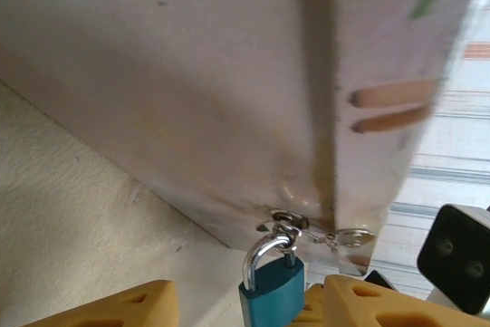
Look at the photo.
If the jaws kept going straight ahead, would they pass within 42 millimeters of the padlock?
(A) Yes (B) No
A
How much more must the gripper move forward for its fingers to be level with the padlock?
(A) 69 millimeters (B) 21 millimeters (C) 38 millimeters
B
